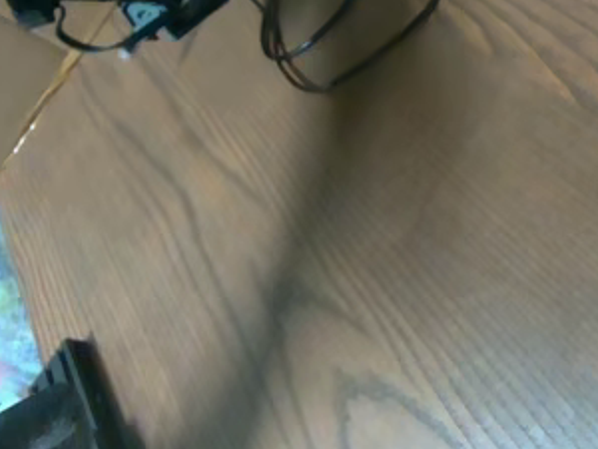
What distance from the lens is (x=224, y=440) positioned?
17.54 inches

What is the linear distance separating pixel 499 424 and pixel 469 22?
0.836 ft

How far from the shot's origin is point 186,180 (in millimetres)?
575

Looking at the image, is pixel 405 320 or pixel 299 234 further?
pixel 299 234

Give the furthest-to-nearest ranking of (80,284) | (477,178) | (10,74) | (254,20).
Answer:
(10,74) → (80,284) → (254,20) → (477,178)

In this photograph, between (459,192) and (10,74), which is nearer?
(459,192)

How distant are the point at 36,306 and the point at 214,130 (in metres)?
0.263

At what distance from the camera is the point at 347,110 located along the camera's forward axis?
0.468 meters

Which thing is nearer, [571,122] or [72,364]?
[571,122]

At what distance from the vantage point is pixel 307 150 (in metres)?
0.482

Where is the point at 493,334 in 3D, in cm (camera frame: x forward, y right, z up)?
(33.6, 10.4, -5.9)

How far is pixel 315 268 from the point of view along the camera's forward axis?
17.26 inches

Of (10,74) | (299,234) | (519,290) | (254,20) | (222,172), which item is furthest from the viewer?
(10,74)

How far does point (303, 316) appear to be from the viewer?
433mm

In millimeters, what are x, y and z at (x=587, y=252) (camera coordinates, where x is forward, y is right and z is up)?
(314, 147, -15)

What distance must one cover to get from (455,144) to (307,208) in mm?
121

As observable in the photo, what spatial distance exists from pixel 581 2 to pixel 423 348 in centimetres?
22.4

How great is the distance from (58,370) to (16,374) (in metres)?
0.542

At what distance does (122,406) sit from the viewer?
0.533 meters

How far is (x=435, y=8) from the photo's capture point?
441 mm

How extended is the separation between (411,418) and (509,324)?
7.6cm

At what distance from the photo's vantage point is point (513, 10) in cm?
39.4

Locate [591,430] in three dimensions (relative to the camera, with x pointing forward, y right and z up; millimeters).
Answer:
(287, 136, -96)
